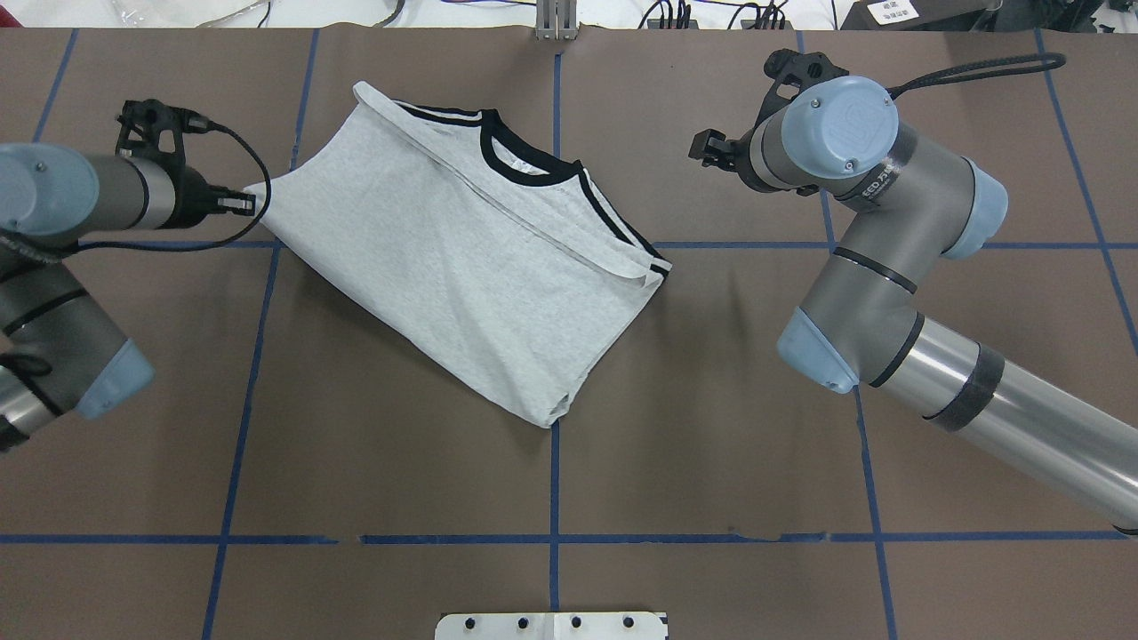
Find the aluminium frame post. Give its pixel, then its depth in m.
(556, 20), 0.991 m
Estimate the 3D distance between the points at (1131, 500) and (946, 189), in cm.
27.2
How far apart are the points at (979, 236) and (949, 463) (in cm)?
40.9
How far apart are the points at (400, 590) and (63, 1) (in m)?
1.282
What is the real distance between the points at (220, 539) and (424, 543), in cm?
24.7
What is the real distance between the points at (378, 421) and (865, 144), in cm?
63.5
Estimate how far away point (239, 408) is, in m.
0.813
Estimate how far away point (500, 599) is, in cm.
73.3
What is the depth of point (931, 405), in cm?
51.6
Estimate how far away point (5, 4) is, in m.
1.170
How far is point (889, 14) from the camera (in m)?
1.093
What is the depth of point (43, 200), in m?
0.506
